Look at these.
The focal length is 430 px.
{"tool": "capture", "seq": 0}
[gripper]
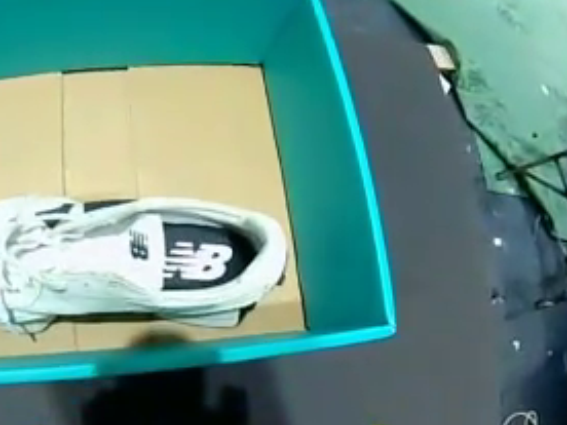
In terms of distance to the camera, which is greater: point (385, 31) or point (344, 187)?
point (385, 31)

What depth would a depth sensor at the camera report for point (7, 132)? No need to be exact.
35 centimeters

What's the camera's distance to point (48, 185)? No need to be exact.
35 centimeters

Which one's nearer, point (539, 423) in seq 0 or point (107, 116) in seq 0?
point (107, 116) in seq 0

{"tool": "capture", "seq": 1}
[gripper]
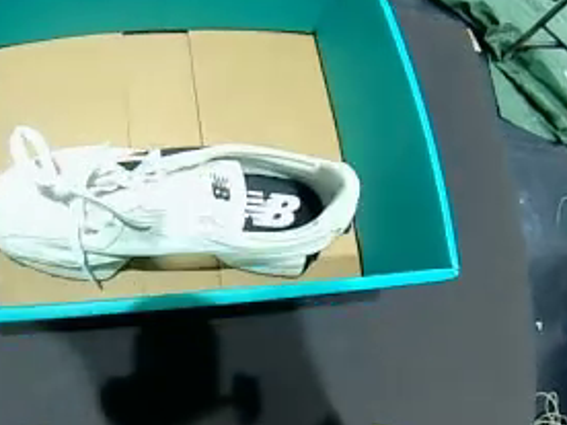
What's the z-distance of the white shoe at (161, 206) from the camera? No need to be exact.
28 centimeters

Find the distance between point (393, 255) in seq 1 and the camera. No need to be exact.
38 centimeters

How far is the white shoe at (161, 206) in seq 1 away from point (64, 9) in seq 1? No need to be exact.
24 centimeters

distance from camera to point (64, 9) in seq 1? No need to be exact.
34 centimeters

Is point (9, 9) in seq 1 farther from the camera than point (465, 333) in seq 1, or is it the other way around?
point (465, 333) in seq 1

